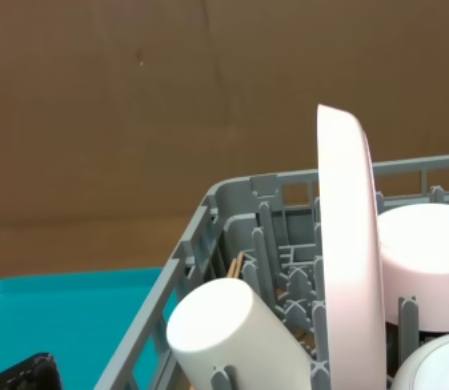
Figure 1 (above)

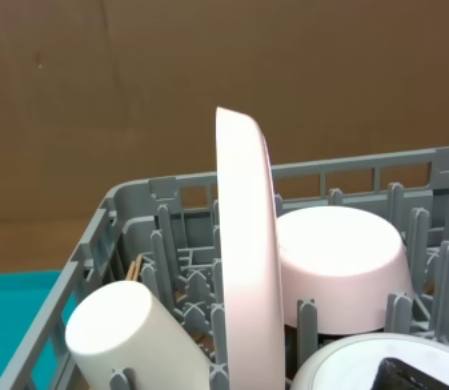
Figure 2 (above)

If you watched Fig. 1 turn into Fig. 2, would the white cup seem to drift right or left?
Left.
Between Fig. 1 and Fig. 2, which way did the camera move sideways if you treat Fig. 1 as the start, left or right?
Right.
